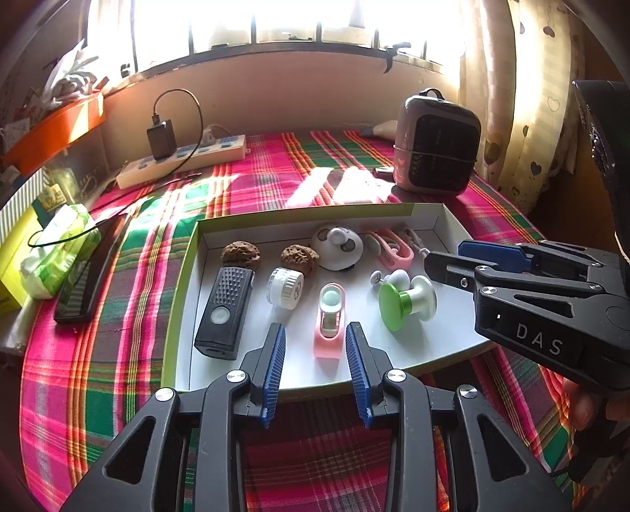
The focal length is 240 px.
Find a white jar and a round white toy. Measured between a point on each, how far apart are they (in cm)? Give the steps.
White jar: pixel (285, 288), depth ≈ 15.8 cm
Round white toy: pixel (336, 247), depth ≈ 19.5 cm
Offset across the image ≈ 4.7 cm
Depth offset = 19.5 − 15.8 = 3.7 cm
Distance = √(offset across the image² + depth offset²) = √(4.7² + 3.7²) = 6.0 cm
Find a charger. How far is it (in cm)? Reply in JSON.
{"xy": [161, 139], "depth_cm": 31.4}
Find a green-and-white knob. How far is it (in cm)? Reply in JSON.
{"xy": [405, 301], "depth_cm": 15.2}
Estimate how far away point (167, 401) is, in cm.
6.0
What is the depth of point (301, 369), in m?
0.146
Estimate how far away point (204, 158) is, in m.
0.344
